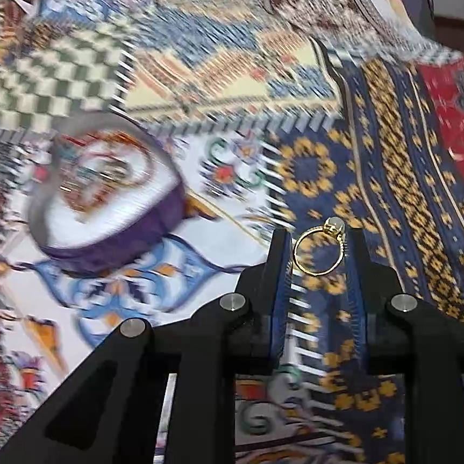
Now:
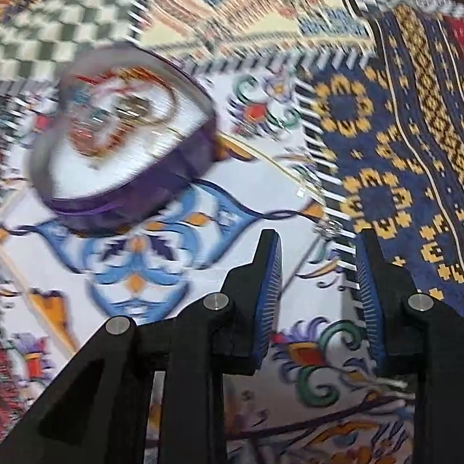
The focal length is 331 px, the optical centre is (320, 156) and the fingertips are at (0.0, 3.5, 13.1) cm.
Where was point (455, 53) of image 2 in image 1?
[425, 107]
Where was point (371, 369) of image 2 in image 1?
[309, 408]
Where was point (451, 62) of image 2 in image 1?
[420, 117]
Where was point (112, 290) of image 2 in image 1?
[94, 324]
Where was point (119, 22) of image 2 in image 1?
[107, 81]
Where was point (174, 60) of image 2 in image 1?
[154, 122]
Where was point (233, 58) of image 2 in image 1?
[206, 122]
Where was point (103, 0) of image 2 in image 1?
[93, 59]
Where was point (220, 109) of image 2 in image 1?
[192, 172]
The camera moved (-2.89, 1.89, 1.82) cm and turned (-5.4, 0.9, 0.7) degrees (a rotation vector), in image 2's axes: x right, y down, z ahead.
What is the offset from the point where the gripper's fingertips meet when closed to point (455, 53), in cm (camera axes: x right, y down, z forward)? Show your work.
Match in image 1: (425, 107)
Lens distortion: too large to triangulate
Depth by eye: about 26.6 cm
Right of the camera: about 12.0 cm
Down from the camera: about -9.2 cm
Offset = (right, down, depth) - fingertips = (12.0, -9.2, 26.6) - (0.0, 3.5, 13.1) = (12.0, -12.7, 13.5) cm
Between the fingers? no
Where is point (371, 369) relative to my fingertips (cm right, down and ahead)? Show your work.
Match in image 1: (309, 408)
Lens distortion: too large to triangulate
Depth by eye: about 12.4 cm
Right of the camera: about 2.3 cm
Down from the camera: about 9.5 cm
Offset = (right, down, depth) - fingertips = (2.3, 9.5, 12.4) - (0.0, 3.5, 13.1) = (2.3, 6.0, -0.7) cm
Between the fingers? no
